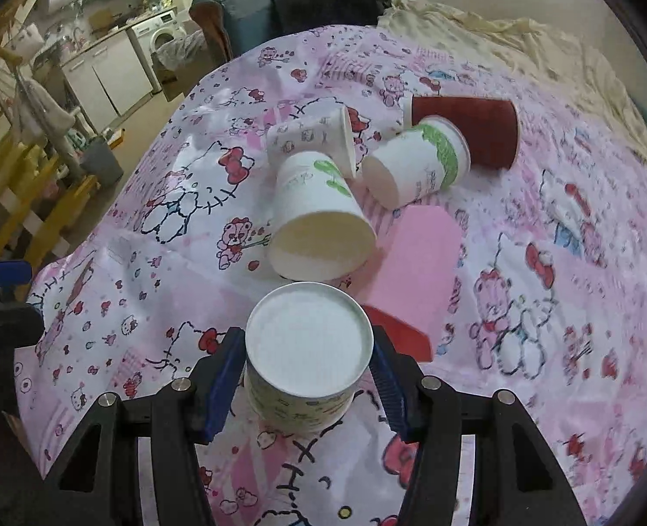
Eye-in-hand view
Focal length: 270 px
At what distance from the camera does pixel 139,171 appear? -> Approximately 30.4 cm.
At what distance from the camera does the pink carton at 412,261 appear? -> Approximately 15.0 cm.
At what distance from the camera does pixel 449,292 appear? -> Approximately 15.5 cm.
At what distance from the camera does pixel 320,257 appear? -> Approximately 18.4 cm.
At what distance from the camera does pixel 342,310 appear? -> Approximately 11.8 cm.
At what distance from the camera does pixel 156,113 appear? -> Approximately 153.9 cm.
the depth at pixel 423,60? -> Approximately 44.9 cm.
